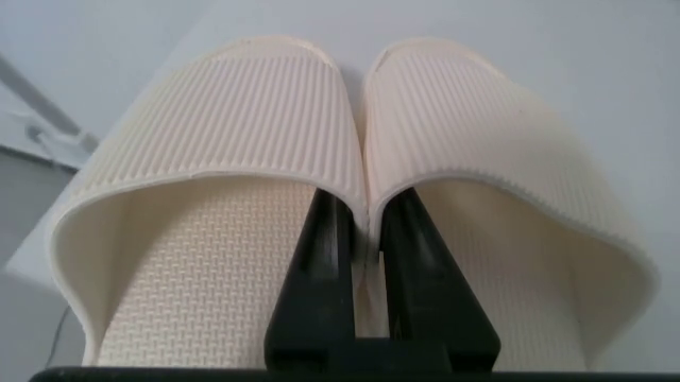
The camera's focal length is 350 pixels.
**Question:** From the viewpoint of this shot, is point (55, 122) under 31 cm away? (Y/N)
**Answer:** N

